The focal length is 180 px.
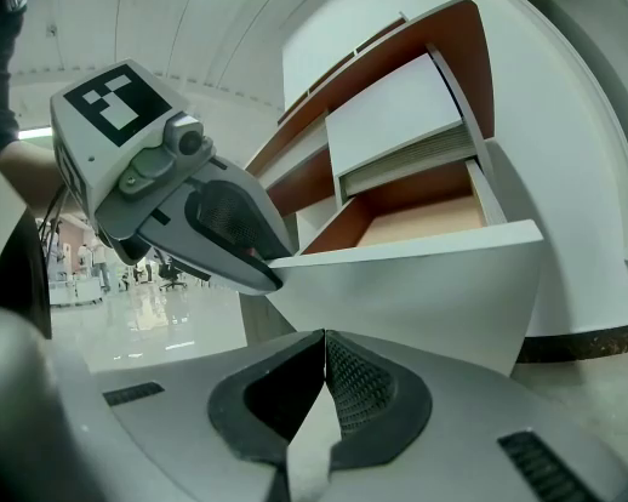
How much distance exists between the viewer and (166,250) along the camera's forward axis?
3.75 inches

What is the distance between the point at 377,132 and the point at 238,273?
243mm

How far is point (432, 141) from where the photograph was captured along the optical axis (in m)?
0.179

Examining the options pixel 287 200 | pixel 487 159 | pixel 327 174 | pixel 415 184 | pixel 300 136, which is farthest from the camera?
pixel 287 200

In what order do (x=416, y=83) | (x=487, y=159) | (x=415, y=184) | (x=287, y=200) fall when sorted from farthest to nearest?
(x=287, y=200), (x=415, y=184), (x=416, y=83), (x=487, y=159)

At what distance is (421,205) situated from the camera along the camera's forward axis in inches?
9.98

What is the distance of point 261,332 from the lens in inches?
31.52

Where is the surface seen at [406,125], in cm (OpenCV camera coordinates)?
(11.3, -15.6, 18.1)

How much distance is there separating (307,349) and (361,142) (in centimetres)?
26.5

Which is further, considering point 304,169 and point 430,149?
point 304,169

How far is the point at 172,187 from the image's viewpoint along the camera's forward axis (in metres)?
0.103

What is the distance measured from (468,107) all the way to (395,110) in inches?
3.60

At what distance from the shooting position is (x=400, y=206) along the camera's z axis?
0.282 m

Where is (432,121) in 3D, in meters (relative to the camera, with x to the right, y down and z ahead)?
(0.134, -0.148, 0.157)

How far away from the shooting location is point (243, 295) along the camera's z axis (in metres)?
0.769

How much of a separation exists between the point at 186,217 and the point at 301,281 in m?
0.087

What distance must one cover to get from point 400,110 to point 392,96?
0.099ft

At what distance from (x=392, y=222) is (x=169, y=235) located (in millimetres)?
275

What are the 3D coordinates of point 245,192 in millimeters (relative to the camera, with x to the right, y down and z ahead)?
(-55, -47, 138)

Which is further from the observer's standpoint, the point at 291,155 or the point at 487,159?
the point at 291,155

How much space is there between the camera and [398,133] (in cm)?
19.1

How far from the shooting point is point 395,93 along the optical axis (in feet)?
0.599

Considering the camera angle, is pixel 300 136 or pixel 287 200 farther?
pixel 287 200
